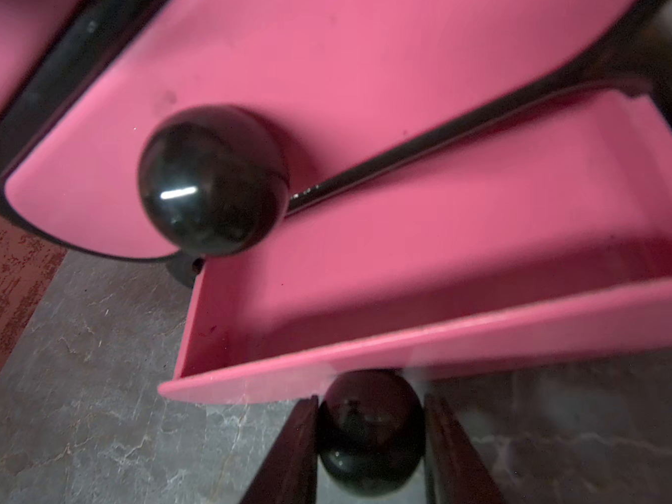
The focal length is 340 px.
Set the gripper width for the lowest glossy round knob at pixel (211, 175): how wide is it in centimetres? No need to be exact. 3cm.
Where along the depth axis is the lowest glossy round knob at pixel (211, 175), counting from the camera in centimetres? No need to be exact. 6cm.
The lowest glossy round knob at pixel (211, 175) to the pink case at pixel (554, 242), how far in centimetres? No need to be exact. 10cm.
